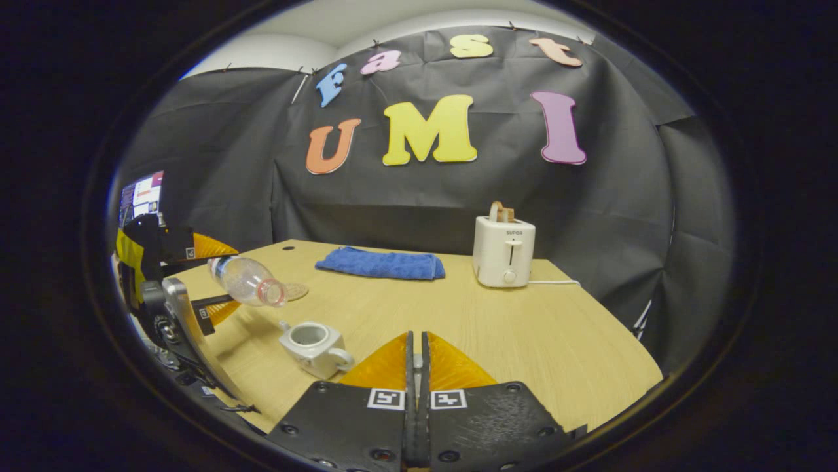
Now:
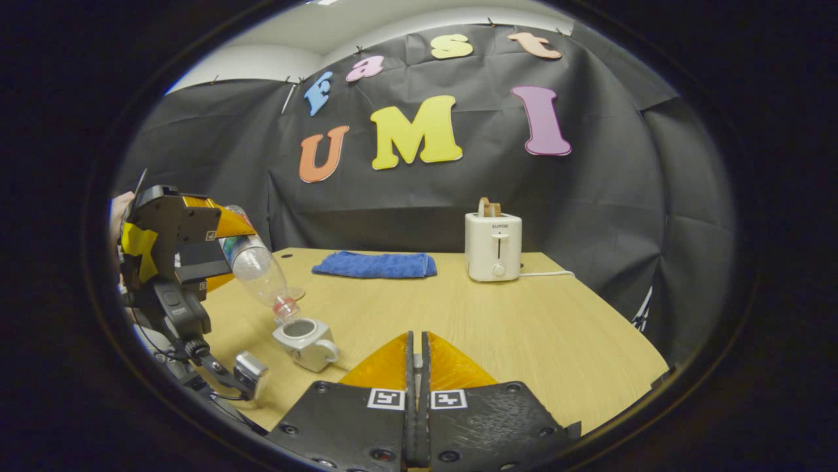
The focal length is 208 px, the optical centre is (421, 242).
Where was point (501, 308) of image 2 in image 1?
[511, 315]
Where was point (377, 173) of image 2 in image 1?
[387, 169]
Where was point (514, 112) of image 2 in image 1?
[531, 117]
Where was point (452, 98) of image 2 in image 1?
[469, 98]
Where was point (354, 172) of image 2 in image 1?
[363, 166]
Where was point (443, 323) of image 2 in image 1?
[451, 327]
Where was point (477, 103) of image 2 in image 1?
[495, 105]
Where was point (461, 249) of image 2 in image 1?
[469, 251]
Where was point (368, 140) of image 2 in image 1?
[380, 135]
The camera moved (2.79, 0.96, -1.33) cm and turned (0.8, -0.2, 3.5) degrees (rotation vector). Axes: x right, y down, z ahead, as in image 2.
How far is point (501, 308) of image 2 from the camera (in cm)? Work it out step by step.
Match in image 1: (511, 315)
Lens distortion: too large to triangulate
Depth by eye ≈ 33.9 cm
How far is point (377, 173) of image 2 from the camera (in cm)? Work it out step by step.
Match in image 1: (387, 169)
Lens distortion: too large to triangulate
Depth by eye ≈ 73.8 cm
